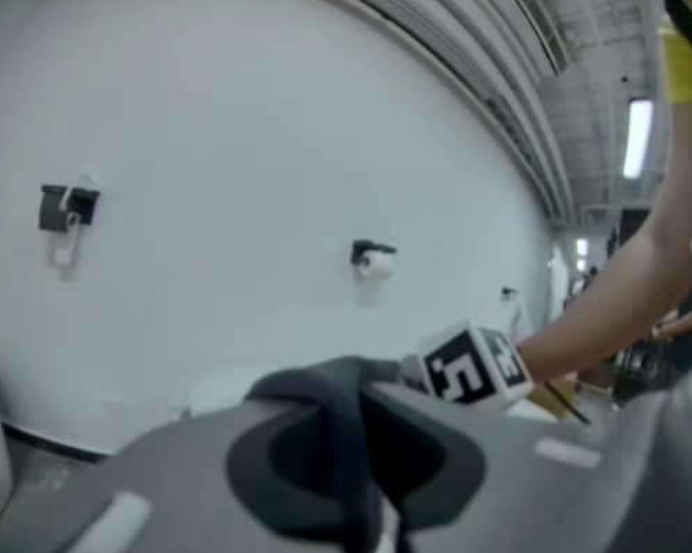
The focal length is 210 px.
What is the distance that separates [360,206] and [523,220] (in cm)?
232.6

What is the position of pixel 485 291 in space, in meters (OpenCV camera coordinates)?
(1.133, 0.115, 1.515)

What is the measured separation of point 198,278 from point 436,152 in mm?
1348

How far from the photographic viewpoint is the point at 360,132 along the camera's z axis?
82.2 cm

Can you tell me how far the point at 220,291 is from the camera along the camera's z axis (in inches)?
24.46

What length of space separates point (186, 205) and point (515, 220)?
8.646 ft

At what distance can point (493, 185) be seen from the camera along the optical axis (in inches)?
58.45

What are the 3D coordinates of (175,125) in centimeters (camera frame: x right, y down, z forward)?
(-55.6, -50.0, 47.8)

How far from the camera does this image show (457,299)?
1.30 metres

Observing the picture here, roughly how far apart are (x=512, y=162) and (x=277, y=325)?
8.884ft

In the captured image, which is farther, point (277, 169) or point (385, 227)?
point (385, 227)

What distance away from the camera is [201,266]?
23.04 inches

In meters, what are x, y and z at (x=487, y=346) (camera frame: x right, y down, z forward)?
(0.101, 0.049, 0.127)

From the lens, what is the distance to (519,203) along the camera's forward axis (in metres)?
1.87

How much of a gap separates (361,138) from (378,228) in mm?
413

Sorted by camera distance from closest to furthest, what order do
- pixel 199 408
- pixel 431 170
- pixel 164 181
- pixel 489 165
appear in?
pixel 199 408
pixel 164 181
pixel 431 170
pixel 489 165

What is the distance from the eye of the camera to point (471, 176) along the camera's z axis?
50.70 inches

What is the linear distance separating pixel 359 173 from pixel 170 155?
703 millimetres

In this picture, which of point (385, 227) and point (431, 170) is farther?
point (431, 170)

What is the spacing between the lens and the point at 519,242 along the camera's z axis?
1909 mm

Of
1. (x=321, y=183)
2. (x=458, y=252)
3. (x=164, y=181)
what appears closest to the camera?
(x=164, y=181)

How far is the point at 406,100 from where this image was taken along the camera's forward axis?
93.9 cm

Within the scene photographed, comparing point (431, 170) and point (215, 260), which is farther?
point (431, 170)
